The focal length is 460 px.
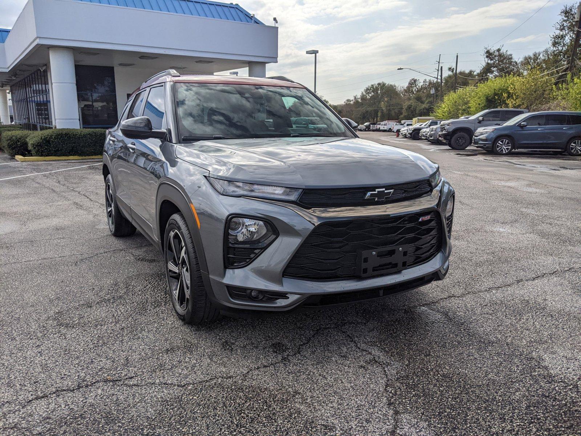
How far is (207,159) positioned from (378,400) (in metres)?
1.74

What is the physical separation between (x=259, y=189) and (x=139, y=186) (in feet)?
6.18

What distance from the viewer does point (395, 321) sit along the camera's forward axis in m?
3.31

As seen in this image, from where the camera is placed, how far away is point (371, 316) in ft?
11.1

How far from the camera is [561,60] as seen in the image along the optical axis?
49.0 metres

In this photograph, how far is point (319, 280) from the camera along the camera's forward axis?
2.63 meters

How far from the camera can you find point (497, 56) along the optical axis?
234 feet

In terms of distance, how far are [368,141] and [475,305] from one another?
160 cm

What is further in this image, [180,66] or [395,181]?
[180,66]

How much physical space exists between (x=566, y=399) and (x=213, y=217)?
6.96ft

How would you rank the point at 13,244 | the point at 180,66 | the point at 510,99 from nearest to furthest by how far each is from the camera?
1. the point at 13,244
2. the point at 180,66
3. the point at 510,99

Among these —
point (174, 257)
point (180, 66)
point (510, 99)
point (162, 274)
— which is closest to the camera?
point (174, 257)

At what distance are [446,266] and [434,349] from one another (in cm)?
55

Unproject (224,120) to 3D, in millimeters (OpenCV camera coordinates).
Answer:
(-537, -792, 3732)

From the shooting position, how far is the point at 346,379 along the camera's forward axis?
2.58 metres

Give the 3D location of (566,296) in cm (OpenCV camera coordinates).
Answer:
(227, 65, 376)

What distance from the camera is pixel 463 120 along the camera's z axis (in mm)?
22344

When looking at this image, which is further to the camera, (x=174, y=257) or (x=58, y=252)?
(x=58, y=252)

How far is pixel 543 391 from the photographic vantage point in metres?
2.45

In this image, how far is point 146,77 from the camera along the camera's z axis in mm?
25578

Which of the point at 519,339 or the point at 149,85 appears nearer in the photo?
the point at 519,339

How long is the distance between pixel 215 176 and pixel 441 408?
1.76 m

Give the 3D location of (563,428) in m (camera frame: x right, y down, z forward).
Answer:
(1.28, 0.99, 2.14)
